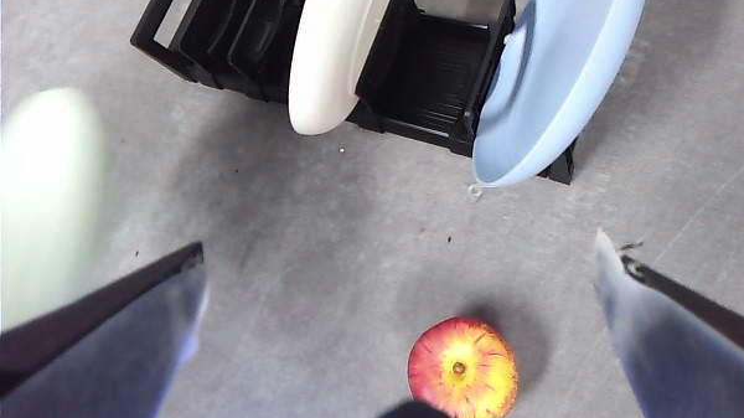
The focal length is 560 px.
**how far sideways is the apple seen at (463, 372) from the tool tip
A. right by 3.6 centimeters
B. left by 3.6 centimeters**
A

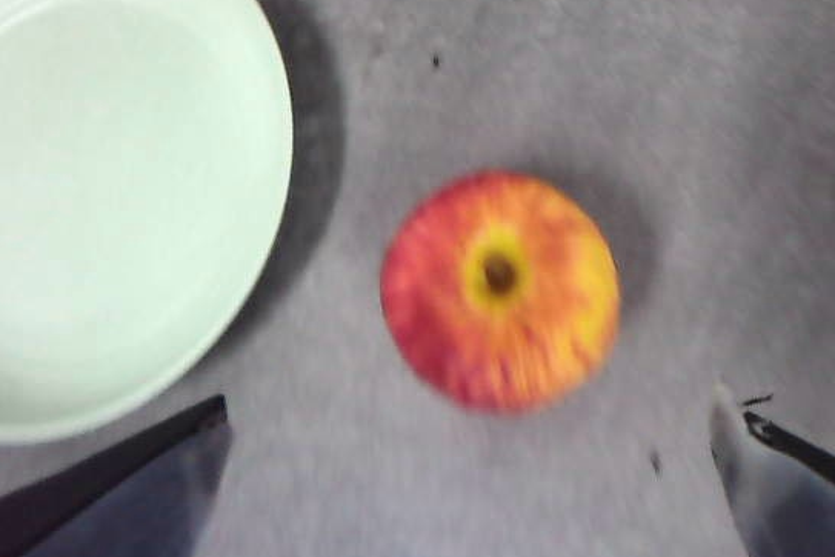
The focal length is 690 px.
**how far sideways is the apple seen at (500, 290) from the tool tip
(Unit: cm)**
Right by 0.7 centimeters.

